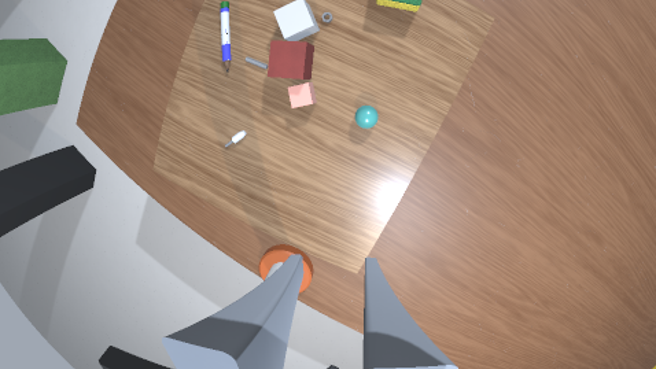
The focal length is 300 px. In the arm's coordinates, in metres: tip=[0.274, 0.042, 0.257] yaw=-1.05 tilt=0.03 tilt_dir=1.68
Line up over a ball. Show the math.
Ball: pixel (367, 117)
Spot straight below the gripper: (366, 128)
Offset right in the picture ≈ 0.001 m
Offset up in the picture ≈ 0.016 m
Picture right, in the arm's axes = (cos(yaw), sin(yaw)) = (cos(-1.05), sin(-1.05)) = (0.498, -0.867)
Picture up, in the arm's axes = (-sin(yaw), cos(yaw)) = (0.867, 0.498)
Move = offset right × picture right + offset up × picture up = 0.001 × (0.498, -0.867) + 0.016 × (0.867, 0.498) = (0.014, 0.007) m
Target = tip + move = (0.274, 0.042) + (0.014, 0.007) = (0.288, 0.049) m
Distance to move = √(0.014² + 0.007²) = 0.016 m
Lined up before moving (within 0.02 m)? 0.016 < 0.02, so yes
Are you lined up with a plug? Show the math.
Plug: pixel (236, 137)
Spot straight below the gripper: (366, 128)
Offset right in the picture ≈ -0.186 m
Offset up in the picture ≈ -0.018 m
Picture right, in the arm's axes = (cos(yaw), sin(yaw)) = (cos(-1.05), sin(-1.05)) = (0.498, -0.867)
Picture up, in the arm's axes = (-sin(yaw), cos(yaw)) = (0.867, 0.498)
Move = offset right × picture right + offset up × picture up = -0.186 × (0.498, -0.867) + (-0.018) × (0.867, 0.498) = (-0.108, 0.152) m
Target = tip + move = (0.274, 0.042) + (-0.108, 0.152) = (0.166, 0.194) m
Distance to move = √((-0.108)² + 0.152²) = 0.186 m
Lined up (within 0.02 m)? 0.186 ≥ 0.02, so no
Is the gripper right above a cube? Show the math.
Cube: pixel (297, 21)
Spot straight below the gripper: (366, 128)
Offset right in the picture ≈ -0.088 m
Offset up in the picture ≈ 0.136 m
Picture right, in the arm's axes = (cos(yaw), sin(yaw)) = (cos(-1.05), sin(-1.05)) = (0.498, -0.867)
Picture up, in the arm's axes = (-sin(yaw), cos(yaw)) = (0.867, 0.498)
Move = offset right × picture right + offset up × picture up = -0.088 × (0.498, -0.867) + 0.136 × (0.867, 0.498) = (0.074, 0.144) m
Target = tip + move = (0.274, 0.042) + (0.074, 0.144) = (0.348, 0.186) m
Distance to move = √(0.074² + 0.144²) = 0.162 m
Lined up (within 0.02 m)? 0.162 ≥ 0.02, so no
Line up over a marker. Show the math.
Marker: pixel (225, 34)
Spot straight below the gripper: (366, 128)
Offset right in the picture ≈ -0.201 m
Offset up in the picture ≈ 0.132 m
Picture right, in the arm's axes = (cos(yaw), sin(yaw)) = (cos(-1.05), sin(-1.05)) = (0.498, -0.867)
Picture up, in the arm's axes = (-sin(yaw), cos(yaw)) = (0.867, 0.498)
Move = offset right × picture right + offset up × picture up = -0.201 × (0.498, -0.867) + 0.132 × (0.867, 0.498) = (0.014, 0.240) m
Target = tip + move = (0.274, 0.042) + (0.014, 0.240) = (0.288, 0.282) m
Distance to move = √(0.014² + 0.240²) = 0.240 m
Lined up before moving (within 0.02 m)? 0.240 ≥ 0.02, so no
